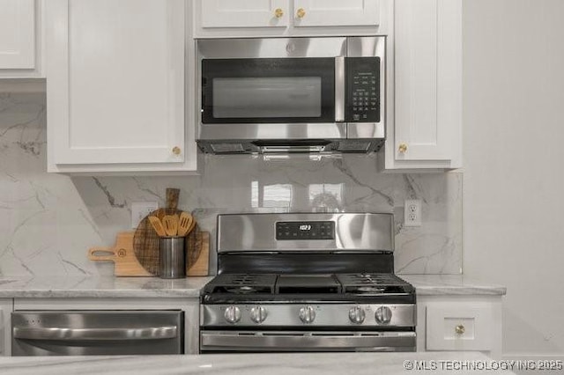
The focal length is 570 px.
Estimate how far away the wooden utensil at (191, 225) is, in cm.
263.7
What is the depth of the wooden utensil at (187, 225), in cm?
261.9
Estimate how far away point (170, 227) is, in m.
2.59
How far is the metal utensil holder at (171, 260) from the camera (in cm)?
249.8
